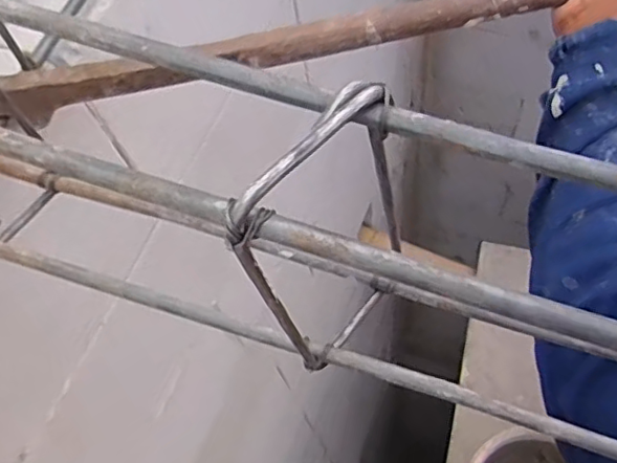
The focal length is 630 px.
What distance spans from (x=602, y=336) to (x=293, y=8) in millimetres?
680

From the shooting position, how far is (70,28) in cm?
22.7

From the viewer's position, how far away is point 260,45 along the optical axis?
0.409 meters

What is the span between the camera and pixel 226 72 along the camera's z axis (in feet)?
0.694

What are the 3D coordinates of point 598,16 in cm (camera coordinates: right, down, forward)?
(20.9, -15.4, 43.5)

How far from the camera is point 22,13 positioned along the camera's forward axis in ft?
0.771

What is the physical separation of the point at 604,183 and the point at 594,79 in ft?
0.935

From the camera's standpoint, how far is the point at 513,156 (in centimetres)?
18.5

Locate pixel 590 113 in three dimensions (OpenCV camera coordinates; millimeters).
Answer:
(198, -82, 423)

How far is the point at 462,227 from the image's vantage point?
230.5 cm

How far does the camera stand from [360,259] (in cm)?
17.9

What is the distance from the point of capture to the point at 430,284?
0.173 m

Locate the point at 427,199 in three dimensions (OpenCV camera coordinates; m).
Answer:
(0.450, -0.116, 2.300)

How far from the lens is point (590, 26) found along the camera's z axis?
0.426m
